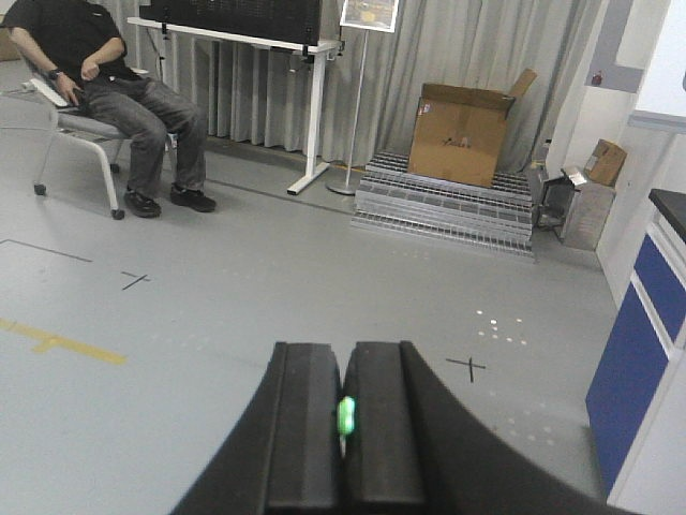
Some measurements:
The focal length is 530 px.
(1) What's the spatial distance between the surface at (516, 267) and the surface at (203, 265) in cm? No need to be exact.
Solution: 151
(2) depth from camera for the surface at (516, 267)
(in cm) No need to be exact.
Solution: 265
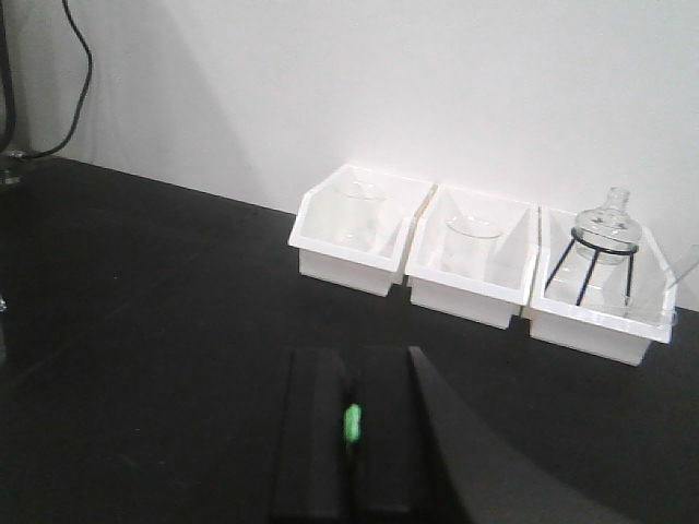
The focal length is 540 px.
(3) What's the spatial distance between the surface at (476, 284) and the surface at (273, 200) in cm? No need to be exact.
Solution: 44
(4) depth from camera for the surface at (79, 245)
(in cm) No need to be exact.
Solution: 77
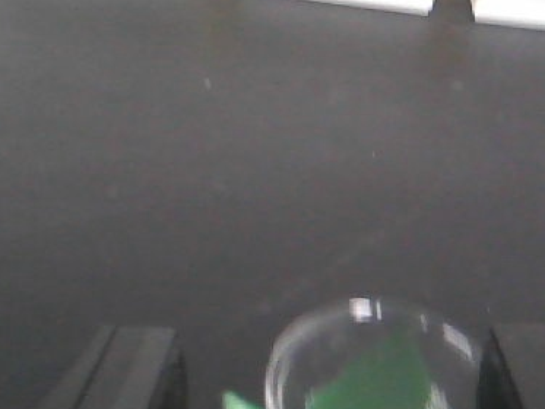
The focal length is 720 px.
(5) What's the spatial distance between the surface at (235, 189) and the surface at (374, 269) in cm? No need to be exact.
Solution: 7
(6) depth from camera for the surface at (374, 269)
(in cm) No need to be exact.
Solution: 27
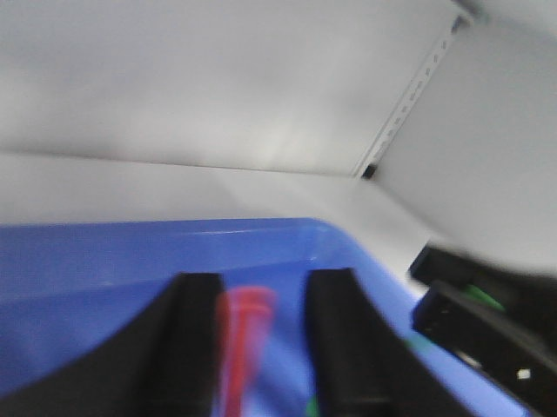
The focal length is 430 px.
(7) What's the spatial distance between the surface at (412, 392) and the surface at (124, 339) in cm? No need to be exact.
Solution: 5
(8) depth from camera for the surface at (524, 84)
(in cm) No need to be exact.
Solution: 54
